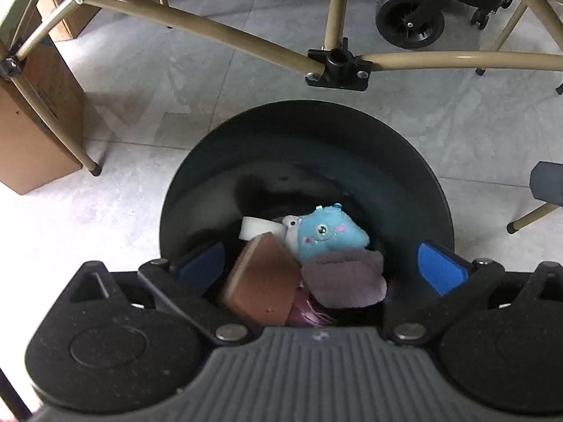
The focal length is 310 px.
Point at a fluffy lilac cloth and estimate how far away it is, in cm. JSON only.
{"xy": [343, 277], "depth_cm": 31.6}
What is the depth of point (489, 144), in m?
0.615
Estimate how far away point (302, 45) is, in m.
0.671
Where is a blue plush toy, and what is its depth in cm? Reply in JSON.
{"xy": [327, 229], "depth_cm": 37.8}
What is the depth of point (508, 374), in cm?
4.0
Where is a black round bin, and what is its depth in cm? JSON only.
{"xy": [279, 159], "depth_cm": 31.6}
